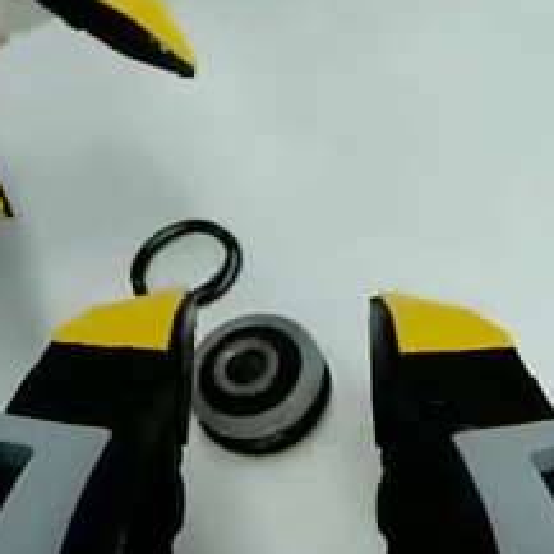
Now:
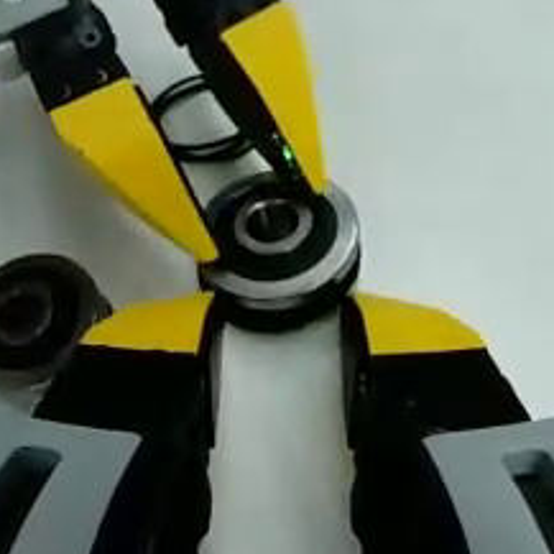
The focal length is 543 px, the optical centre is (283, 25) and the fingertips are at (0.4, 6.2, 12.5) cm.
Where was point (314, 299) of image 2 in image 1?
[291, 432]
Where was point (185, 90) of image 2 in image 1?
[170, 235]
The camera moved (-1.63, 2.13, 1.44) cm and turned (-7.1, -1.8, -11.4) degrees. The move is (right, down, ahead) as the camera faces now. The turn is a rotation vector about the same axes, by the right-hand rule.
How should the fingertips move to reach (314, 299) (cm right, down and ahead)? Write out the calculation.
Match in image 1: (291, 432)
Lens distortion: too large to triangulate
Estimated depth ≈ 11.5 cm
Right of the camera ≈ 0.7 cm
Down from the camera ≈ 6.4 cm
From the fingertips = (right, down, depth) - fingertips = (0.7, 6.4, 11.5) - (0.4, 6.2, 12.5) = (0.3, 0.2, -1.0) cm
Between the fingers? yes
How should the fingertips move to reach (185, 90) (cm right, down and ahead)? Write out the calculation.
Match in image 1: (170, 235)
Lens distortion: too large to triangulate
Estimated depth ≈ 20.7 cm
Right of the camera = (x - centre x) × depth / focal length = (185 - 283) × 20.7 / 543 = -3.7 cm
Down from the camera = (y - centre y) × depth / focal length = (90 - 25) × 20.7 / 543 = 2.5 cm
From the fingertips = (right, down, depth) - fingertips = (-3.7, 2.5, 20.7) - (0.4, 6.2, 12.5) = (-4.1, -3.7, 8.2) cm
Between the fingers? no
